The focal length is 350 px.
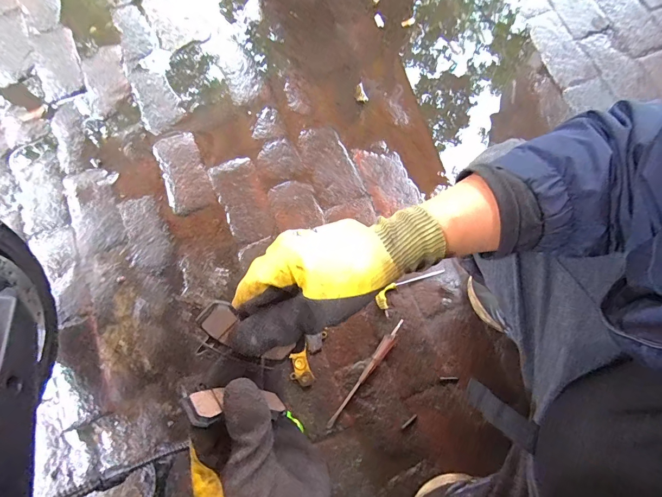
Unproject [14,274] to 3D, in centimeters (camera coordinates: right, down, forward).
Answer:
(-47.7, 3.9, 53.1)

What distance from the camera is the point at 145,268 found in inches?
28.36

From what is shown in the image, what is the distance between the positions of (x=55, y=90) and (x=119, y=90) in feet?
0.479

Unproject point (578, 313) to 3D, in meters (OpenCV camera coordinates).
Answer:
(0.252, 0.066, 0.358)

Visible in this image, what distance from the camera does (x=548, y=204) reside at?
27.1 centimetres

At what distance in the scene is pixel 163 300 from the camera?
0.707 metres

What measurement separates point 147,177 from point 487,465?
2.881ft

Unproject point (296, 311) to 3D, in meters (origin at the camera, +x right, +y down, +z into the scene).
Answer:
(-0.024, 0.045, 0.249)

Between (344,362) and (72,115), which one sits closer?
(344,362)

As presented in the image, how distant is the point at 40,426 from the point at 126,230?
0.393 metres

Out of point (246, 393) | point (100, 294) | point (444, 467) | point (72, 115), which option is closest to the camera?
point (246, 393)

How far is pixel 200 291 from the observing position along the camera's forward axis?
709 mm

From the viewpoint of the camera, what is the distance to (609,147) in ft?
0.864

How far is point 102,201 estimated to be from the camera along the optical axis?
0.752 meters

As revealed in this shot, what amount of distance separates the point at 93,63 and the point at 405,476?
3.658ft

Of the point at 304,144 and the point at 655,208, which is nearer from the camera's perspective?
the point at 655,208

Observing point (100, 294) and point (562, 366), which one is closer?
point (562, 366)

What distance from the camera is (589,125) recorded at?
0.913 feet

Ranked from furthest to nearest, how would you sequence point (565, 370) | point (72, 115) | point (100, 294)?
1. point (72, 115)
2. point (100, 294)
3. point (565, 370)

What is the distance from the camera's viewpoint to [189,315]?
2.277 feet

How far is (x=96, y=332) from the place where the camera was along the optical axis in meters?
0.689

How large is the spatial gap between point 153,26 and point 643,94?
116.3cm

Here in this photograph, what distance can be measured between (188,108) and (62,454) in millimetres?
734
